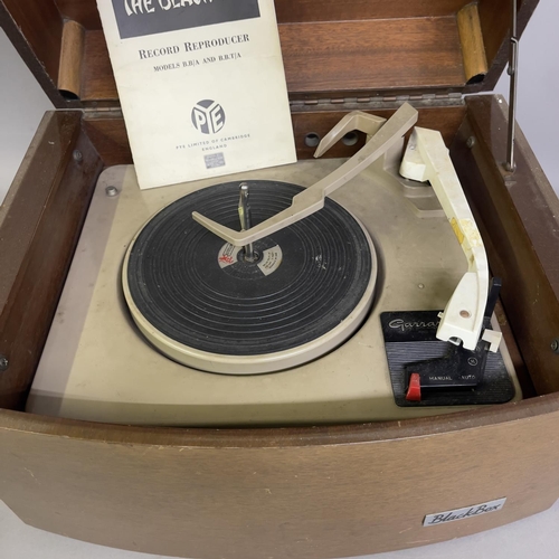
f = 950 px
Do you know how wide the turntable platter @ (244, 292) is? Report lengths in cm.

20.4

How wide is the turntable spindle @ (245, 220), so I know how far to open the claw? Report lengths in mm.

7

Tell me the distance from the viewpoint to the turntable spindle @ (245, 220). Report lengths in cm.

76.6

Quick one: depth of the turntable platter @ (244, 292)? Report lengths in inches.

29.9

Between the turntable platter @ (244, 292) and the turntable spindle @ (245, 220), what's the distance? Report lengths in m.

0.058

